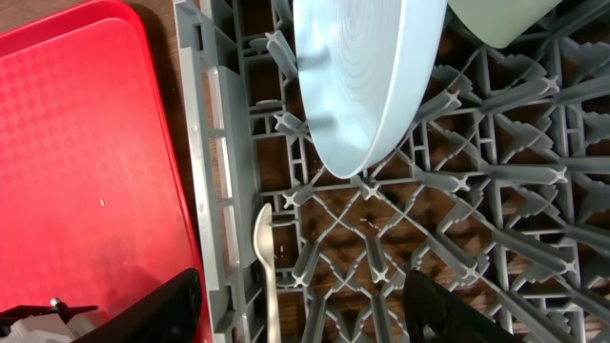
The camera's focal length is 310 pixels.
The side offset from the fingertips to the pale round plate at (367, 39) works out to 4 cm to the right.
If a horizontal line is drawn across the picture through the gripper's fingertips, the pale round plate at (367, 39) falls above it.
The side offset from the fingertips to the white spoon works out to 3 cm to the left.
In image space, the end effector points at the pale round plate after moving up.
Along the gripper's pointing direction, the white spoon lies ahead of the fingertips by 15 cm.
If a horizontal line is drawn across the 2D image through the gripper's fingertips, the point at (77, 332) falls below it.
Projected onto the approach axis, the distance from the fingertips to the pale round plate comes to 13 cm.
